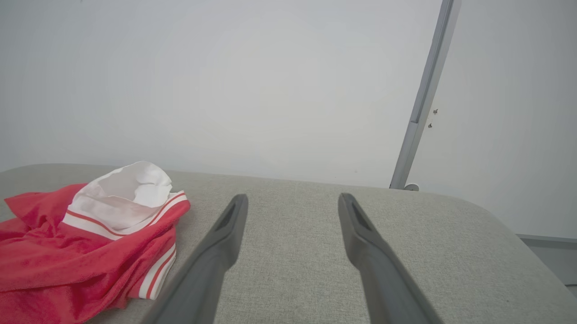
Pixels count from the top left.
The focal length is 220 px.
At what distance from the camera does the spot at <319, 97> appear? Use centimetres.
53.9 centimetres.

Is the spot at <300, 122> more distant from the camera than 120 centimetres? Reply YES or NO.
NO.

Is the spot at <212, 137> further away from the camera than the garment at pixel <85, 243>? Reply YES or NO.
YES.

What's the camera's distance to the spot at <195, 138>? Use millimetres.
605 millimetres.

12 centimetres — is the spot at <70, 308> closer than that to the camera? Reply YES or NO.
NO.

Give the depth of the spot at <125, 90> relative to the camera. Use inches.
22.0 inches.

